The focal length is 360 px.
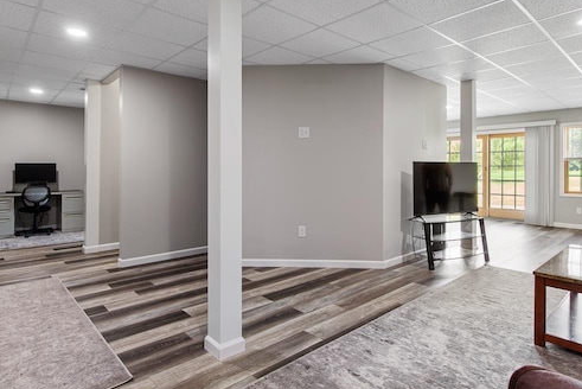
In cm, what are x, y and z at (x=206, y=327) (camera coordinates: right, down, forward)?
(-64, 101, 277)

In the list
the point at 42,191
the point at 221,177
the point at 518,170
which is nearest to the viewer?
the point at 221,177

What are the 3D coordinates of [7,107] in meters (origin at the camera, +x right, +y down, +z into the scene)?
(-5.34, -1.65, 6.49)

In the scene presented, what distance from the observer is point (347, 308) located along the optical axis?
3.12 metres

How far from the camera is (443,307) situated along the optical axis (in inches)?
125

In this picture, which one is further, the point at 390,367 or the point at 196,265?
the point at 196,265

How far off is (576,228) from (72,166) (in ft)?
33.7

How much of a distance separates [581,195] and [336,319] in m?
6.98

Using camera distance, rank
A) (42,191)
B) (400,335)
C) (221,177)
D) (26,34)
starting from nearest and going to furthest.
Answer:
(221,177) < (400,335) < (26,34) < (42,191)

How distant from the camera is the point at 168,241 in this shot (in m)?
4.78

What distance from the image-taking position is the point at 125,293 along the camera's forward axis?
3.48m

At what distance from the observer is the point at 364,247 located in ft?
14.3

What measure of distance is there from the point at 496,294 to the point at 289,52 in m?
3.19

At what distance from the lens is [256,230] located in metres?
4.39

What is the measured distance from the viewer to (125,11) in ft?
9.01

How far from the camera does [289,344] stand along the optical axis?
2504mm

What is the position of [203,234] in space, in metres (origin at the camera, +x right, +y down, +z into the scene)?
(-1.25, 0.55, 5.07)

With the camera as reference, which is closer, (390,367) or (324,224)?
(390,367)

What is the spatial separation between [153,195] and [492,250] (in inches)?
192

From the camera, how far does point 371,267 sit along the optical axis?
4.32 meters

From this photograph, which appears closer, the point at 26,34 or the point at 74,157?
the point at 26,34

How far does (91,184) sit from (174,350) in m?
3.58

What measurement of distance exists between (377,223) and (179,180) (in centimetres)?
268
